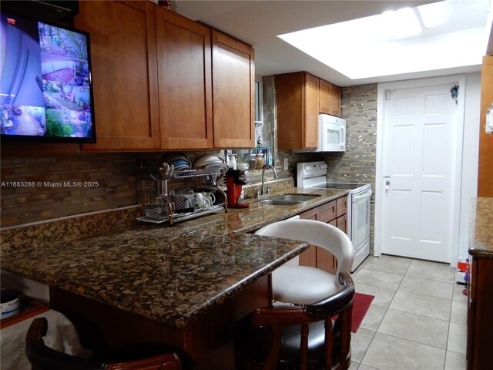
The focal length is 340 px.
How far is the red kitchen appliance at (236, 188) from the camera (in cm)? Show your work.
Opposite edges: (234, 169), (238, 208)
Physical size ~ 29.8 cm
Size in pixels = sqrt((238 - 234)**2 + (208 - 169)**2) = 39 px
Distance from the camera = focal length * physical size / size in pixels = 340 * 29.8 / 39 = 259.8 cm
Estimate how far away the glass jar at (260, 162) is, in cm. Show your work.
Opposite edges: (260, 153), (260, 169)
Physical size ~ 14.8 cm
Size in pixels = 169 - 153 = 16 px
Distance from the camera = focal length * physical size / size in pixels = 340 * 14.8 / 16 = 314.5 cm
